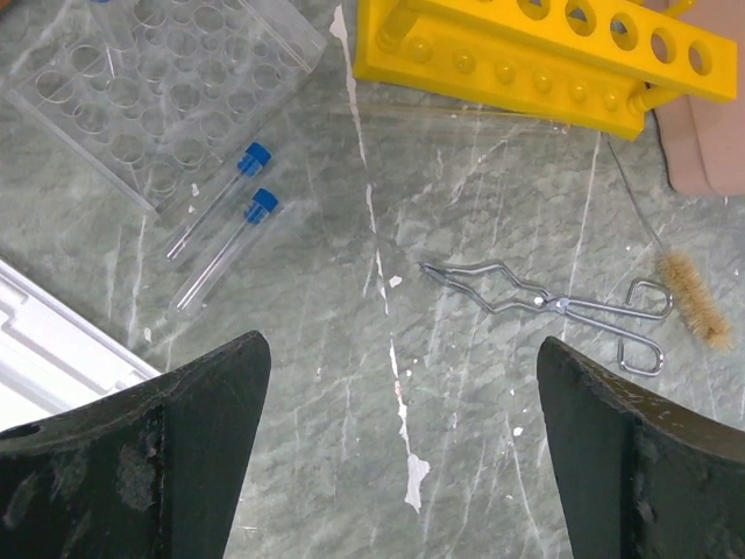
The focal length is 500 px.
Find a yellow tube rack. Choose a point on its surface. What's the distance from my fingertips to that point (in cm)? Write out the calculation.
Where the fingertips would meet: pixel (401, 341), depth ≈ 14.9 cm
Yellow tube rack: pixel (534, 63), depth ≈ 35.5 cm
Forward = object depth − fingertip depth = 35.5 − 14.9 = 20.6 cm
Right of the fingertips ≈ 8.6 cm
Down from the fingertips ≈ -17.3 cm
Distance = √(forward² + right² + down²) = √(20.6² + 8.6² + (-17.3)²) = 28.2 cm
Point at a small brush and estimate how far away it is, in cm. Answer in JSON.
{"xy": [709, 325], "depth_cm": 40.9}
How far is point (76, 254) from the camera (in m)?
0.256
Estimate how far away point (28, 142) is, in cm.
24.8
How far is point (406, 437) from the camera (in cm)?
32.7
